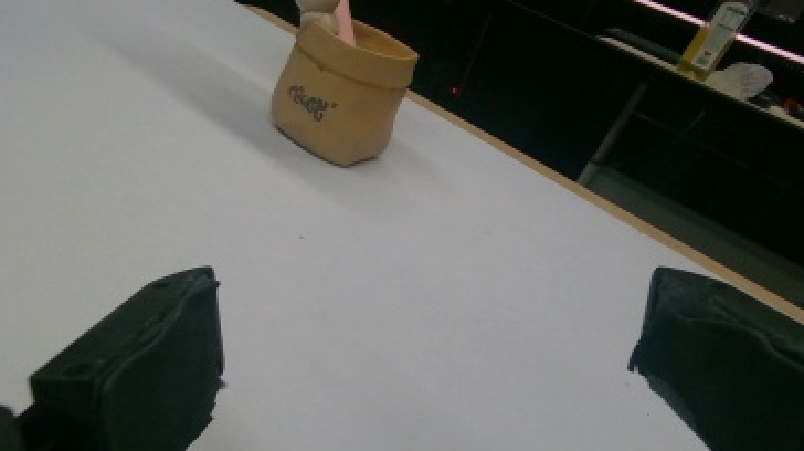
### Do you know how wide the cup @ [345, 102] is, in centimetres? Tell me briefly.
The cup @ [345, 102] is approximately 7.5 cm in width.

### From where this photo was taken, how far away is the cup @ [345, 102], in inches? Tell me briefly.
The distance between the lens and the cup @ [345, 102] is 11.7 in.

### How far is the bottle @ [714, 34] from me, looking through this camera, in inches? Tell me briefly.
From the viewpoint of this photo, the bottle @ [714, 34] is 41.8 in away.

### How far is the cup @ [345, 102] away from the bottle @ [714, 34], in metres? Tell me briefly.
As the crow flies, the cup @ [345, 102] to the bottle @ [714, 34] is 1.144 m.

